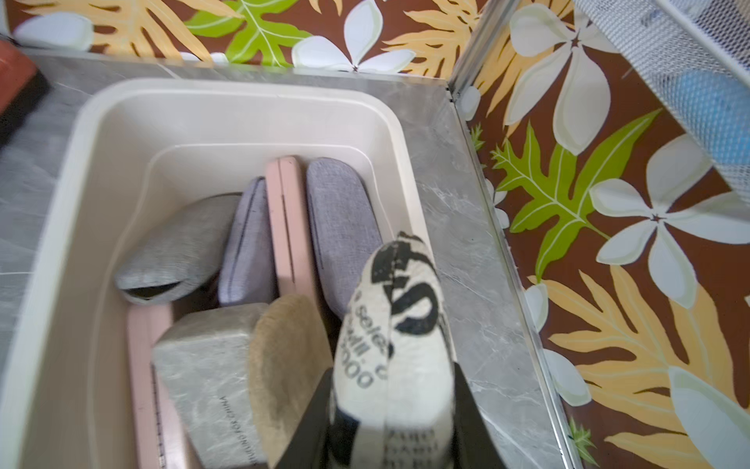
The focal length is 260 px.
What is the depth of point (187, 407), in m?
0.171
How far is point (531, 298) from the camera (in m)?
0.442
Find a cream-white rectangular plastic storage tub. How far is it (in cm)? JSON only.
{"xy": [227, 86], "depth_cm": 20.5}
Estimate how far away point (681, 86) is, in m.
0.187
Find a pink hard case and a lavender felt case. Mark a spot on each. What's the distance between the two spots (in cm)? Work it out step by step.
Pink hard case: pixel (286, 227), depth: about 23.3 cm
Lavender felt case: pixel (340, 227), depth: about 22.9 cm
Gap across the image: about 4.9 cm
Depth gap = 23.3 - 22.9 = 0.4 cm
Straight-line distance = sqrt(gap across the image^2 + depth gap^2) = sqrt(4.9^2 + 0.4^2) = 4.9 cm
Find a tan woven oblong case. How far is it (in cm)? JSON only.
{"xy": [284, 344], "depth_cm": 13.8}
